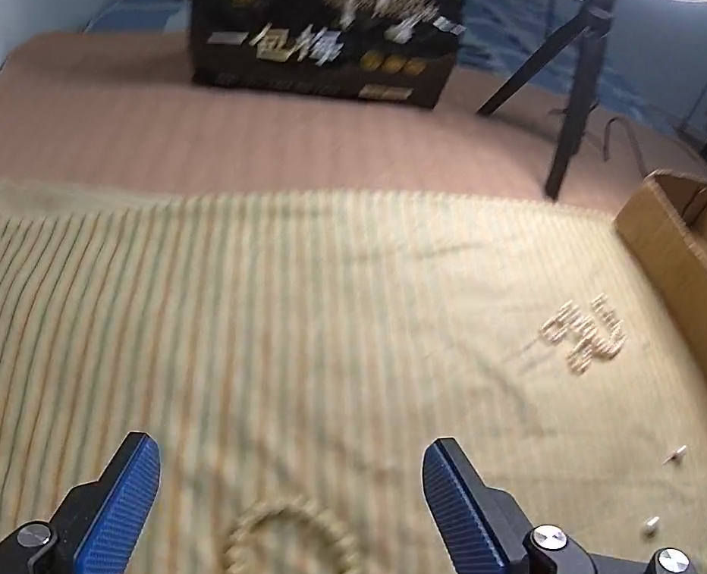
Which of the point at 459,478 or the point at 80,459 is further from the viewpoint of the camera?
the point at 80,459

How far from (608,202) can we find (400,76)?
23.2 cm

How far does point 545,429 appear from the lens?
23.4 centimetres

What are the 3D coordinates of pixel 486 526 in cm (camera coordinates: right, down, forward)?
(2.6, 4.4, 7.7)

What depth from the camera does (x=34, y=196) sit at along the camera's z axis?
256mm

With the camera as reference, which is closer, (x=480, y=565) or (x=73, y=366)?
(x=480, y=565)

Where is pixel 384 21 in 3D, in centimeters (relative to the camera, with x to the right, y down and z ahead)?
(3.4, -23.0, 36.0)

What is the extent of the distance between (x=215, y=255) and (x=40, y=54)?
0.359m

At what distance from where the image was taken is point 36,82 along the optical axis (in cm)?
34.9

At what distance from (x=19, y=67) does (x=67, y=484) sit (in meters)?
0.431

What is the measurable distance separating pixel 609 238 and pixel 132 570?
0.413 m

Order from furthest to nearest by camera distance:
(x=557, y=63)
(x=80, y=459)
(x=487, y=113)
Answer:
(x=557, y=63)
(x=487, y=113)
(x=80, y=459)

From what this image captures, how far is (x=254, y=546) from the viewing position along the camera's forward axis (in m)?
0.170

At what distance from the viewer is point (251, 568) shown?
6.44 inches

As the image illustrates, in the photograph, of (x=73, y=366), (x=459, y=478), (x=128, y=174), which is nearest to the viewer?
(x=459, y=478)

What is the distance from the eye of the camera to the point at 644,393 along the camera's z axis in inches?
10.47

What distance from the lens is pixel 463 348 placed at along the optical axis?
0.841 feet

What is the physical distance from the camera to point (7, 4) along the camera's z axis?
0.325 metres

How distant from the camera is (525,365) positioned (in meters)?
0.258

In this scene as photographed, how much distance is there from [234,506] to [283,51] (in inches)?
13.80

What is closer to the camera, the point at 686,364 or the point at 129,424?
the point at 129,424

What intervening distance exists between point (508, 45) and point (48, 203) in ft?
2.440

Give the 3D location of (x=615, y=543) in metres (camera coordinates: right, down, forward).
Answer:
(0.150, 0.133, 0.199)
